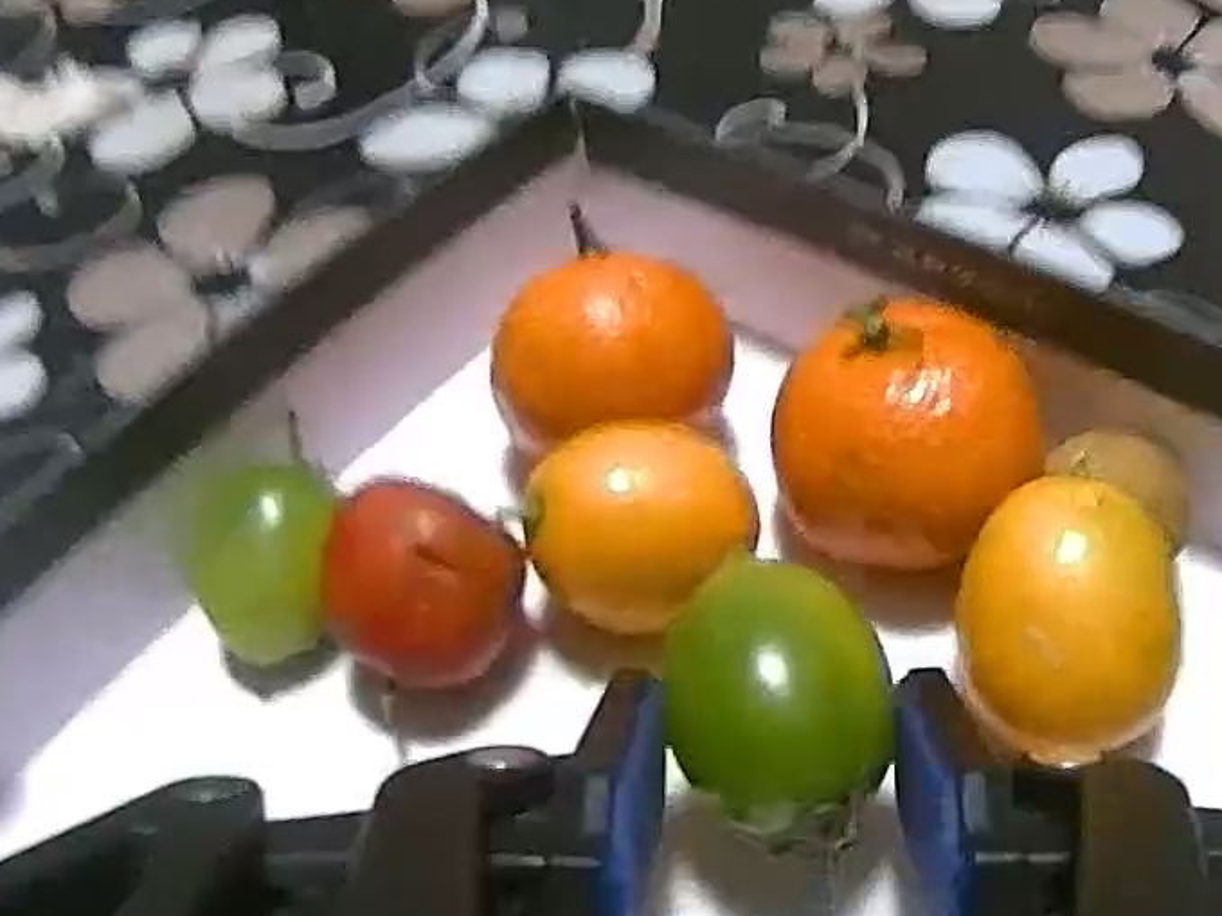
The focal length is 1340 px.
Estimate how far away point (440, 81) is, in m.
0.33
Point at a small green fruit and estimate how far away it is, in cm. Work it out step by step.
Pixel: (778, 682)
Endpoints: (714, 796), (847, 597)
Apparent span = √((847 − 714)² + (796 − 597)²) = 239 px
Physical span ≈ 2.6 cm
Depth = focal length × physical span / apparent span = 1340 × 2.6 / 239 = 14.6 cm
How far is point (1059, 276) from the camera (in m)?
0.20
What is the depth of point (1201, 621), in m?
0.20
